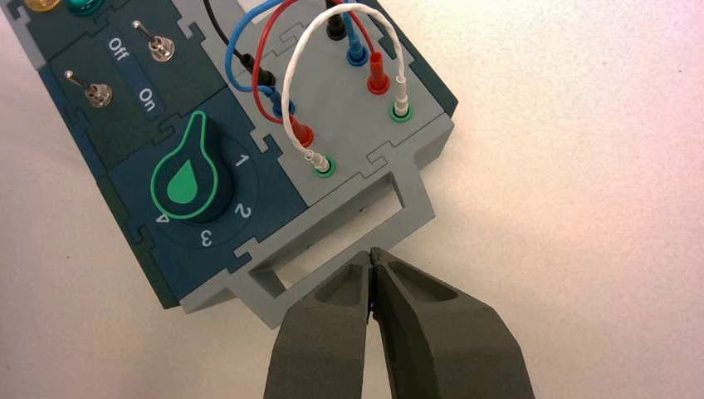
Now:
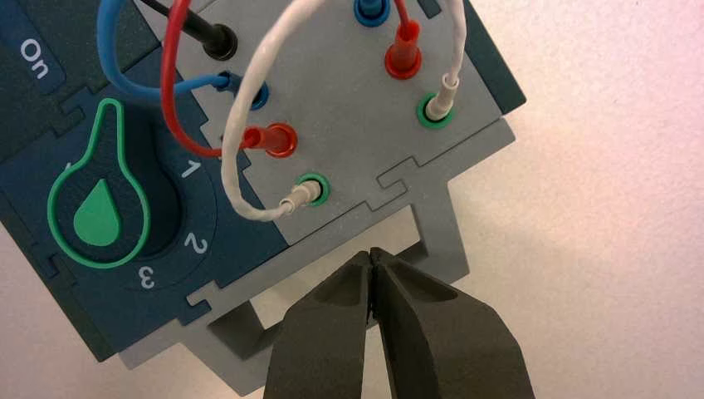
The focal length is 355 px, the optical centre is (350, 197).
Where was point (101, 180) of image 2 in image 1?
[188, 161]
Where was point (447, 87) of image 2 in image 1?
[399, 82]
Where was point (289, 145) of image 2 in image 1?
[309, 138]
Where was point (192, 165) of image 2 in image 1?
[242, 157]
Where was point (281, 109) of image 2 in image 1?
[304, 118]
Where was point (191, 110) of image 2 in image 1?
[244, 123]
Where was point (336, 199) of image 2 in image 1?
[340, 172]
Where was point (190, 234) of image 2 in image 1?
[239, 204]
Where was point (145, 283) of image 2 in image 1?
[205, 243]
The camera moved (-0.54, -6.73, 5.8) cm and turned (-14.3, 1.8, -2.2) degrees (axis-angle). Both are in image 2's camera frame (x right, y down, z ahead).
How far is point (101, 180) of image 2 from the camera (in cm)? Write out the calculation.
In image 1: (188, 161)
Lens distortion: small
Corrected for the turn = (188, 161) rotated by (14.3, -1.8, 2.2) degrees = (167, 59)
Shift in y = 59 − 180 = -121 px
Pixels from centre = 59 − 197 = -138 px
Depth = (focal length × move down − pixels from centre × move ahead) / shift = (355 × (-6.73) − (-138) × 5.8) / (-121) = (-2389.15 − (-800.4)) / (-121) = -1588.75 / (-121) = 13.1 cm
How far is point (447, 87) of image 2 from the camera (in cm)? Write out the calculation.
In image 1: (399, 82)
Lens distortion: small
Corrected for the turn = (399, 82) rotated by (14.3, -1.8, 2.2) degrees = (400, -24)
Shift in y = -24 − 87 = -111 px
Pixels from centre = -24 − 197 = -221 px
Depth = (focal length × move down − pixels from centre × move ahead) / shift = (355 × (-6.73) − (-221) × 5.8) / (-111) = (-2389.15 − (-1281.8)) / (-111) = -1107.35 / (-111) = 10.0 cm
